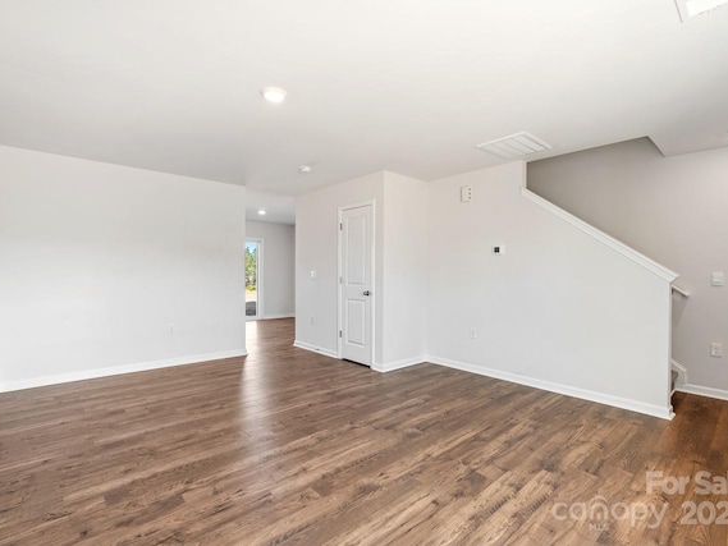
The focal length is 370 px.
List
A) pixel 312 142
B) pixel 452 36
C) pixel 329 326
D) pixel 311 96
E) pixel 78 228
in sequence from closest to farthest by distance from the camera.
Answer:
1. pixel 452 36
2. pixel 311 96
3. pixel 312 142
4. pixel 78 228
5. pixel 329 326

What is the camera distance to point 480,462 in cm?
239

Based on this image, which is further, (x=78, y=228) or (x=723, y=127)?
(x=78, y=228)

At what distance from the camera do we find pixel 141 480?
85.9 inches

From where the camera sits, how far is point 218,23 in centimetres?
189

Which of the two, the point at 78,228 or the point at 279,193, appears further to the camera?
the point at 279,193

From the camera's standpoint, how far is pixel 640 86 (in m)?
2.45

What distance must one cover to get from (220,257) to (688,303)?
5.60m

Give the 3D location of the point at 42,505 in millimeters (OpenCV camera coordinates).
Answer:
(-1666, 1209, 1949)

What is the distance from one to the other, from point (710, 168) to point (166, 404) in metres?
5.71

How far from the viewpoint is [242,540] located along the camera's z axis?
5.53 ft

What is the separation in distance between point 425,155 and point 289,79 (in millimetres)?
1895

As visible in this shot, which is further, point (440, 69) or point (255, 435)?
point (255, 435)

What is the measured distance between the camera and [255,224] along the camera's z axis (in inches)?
370

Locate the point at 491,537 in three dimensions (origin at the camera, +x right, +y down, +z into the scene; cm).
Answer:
(59, 123, 171)

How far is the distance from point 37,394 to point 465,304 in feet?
15.3

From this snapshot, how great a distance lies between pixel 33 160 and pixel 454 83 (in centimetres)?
436

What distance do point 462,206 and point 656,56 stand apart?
2.62 meters

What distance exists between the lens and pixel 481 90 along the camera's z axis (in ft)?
8.35

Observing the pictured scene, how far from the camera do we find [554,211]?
12.7ft

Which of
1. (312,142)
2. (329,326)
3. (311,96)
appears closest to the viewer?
(311,96)

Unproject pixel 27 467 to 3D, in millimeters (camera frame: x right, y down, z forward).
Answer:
(-2089, 1208, 2333)

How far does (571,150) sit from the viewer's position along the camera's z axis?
377 centimetres
